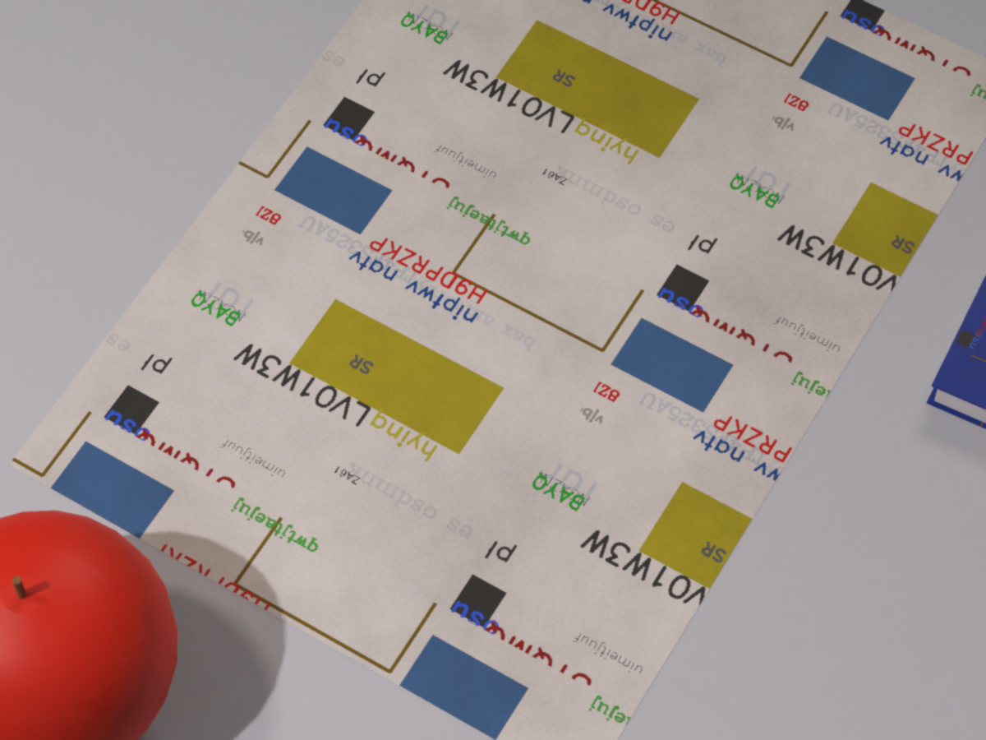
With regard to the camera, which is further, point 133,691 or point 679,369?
point 679,369

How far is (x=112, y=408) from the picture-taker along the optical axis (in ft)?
2.83

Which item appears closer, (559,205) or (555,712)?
(555,712)

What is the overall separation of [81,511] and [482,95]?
0.653ft

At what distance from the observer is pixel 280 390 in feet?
2.83

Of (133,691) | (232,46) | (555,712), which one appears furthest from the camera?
(232,46)

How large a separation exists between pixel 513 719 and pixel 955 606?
0.460ft

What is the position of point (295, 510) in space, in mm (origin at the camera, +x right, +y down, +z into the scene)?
(-62, 44, 844)

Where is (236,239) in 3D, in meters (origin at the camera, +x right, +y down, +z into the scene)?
(-0.085, -0.043, 0.891)

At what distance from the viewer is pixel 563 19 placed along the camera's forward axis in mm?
932

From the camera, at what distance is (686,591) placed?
32.66 inches

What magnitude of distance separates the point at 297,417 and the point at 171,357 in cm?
4.7

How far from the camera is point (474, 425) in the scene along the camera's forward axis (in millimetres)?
857

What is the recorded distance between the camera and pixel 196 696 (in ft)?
2.67

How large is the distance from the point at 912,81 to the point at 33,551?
34.8cm

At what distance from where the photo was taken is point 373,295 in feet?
2.89

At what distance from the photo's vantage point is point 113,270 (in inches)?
34.86

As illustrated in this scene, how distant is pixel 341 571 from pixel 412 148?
0.16m

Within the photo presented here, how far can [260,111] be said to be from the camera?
0.92 meters

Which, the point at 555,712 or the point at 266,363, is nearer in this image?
the point at 555,712

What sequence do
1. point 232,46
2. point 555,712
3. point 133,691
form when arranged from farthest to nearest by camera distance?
point 232,46 → point 555,712 → point 133,691

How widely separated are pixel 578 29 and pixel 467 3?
0.130ft

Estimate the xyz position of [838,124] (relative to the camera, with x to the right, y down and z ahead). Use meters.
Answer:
(0.116, -0.083, 0.910)
